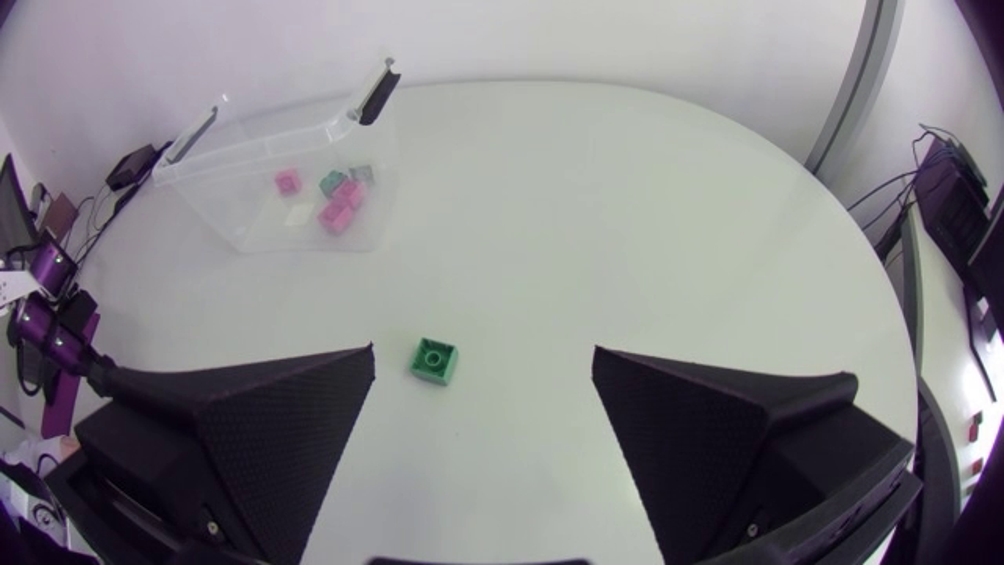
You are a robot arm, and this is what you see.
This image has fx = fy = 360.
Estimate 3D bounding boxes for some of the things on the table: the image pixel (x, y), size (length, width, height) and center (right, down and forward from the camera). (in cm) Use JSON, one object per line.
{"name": "green plastic block", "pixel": [433, 361], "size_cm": [3.7, 3.6, 2.2], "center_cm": [-5.7, 7.1, 30.0]}

